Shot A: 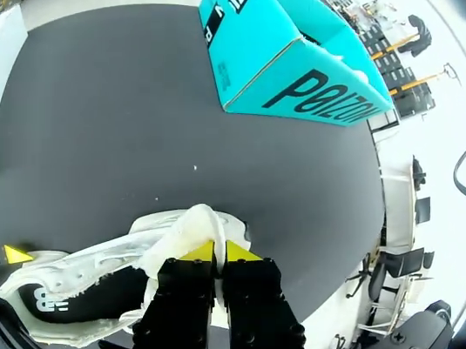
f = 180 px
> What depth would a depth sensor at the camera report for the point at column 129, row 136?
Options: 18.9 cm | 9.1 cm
18.9 cm
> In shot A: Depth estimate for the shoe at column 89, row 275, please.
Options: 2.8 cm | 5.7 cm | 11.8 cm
11.8 cm
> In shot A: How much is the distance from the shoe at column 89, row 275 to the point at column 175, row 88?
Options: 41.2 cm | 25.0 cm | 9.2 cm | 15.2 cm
25.0 cm
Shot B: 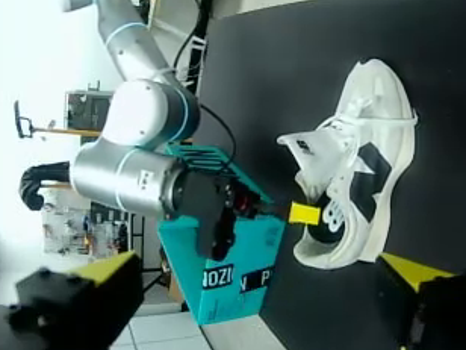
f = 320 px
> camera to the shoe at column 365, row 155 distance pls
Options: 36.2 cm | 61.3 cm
36.2 cm
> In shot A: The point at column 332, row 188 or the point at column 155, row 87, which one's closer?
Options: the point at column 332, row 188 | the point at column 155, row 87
the point at column 155, row 87
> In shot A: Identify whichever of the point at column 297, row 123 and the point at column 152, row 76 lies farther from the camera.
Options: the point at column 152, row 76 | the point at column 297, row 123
the point at column 297, row 123
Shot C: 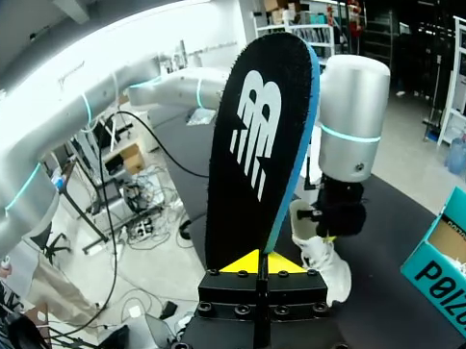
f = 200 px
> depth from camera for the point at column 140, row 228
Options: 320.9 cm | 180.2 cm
180.2 cm
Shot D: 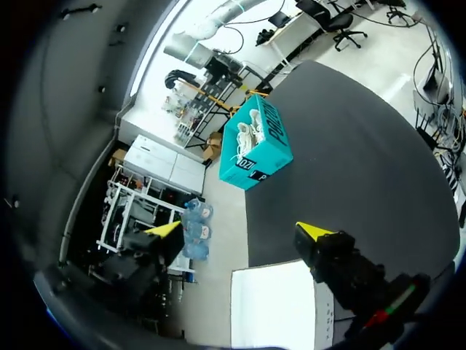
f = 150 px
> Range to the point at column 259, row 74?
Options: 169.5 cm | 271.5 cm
271.5 cm
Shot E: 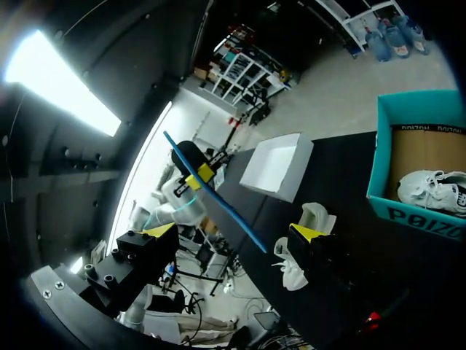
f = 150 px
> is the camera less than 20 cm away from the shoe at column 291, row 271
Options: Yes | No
No
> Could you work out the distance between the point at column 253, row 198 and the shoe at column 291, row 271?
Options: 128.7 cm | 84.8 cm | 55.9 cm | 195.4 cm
55.9 cm
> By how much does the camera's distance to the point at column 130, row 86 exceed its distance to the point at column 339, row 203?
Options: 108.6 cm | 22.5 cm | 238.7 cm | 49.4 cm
238.7 cm
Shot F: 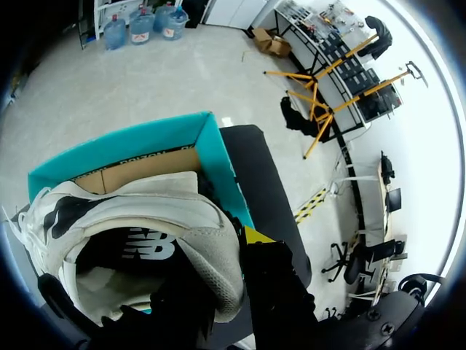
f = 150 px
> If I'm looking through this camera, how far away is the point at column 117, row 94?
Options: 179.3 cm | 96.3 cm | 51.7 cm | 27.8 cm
96.3 cm
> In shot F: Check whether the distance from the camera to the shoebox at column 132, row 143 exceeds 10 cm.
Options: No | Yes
Yes
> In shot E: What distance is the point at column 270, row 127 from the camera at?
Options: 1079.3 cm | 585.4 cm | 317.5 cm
317.5 cm
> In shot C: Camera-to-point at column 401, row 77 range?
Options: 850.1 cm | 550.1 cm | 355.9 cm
355.9 cm
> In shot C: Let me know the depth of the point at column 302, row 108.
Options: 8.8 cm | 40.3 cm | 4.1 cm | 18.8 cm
8.8 cm
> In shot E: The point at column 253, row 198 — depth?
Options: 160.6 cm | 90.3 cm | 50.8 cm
90.3 cm
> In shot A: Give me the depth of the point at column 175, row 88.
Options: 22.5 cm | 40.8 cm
22.5 cm
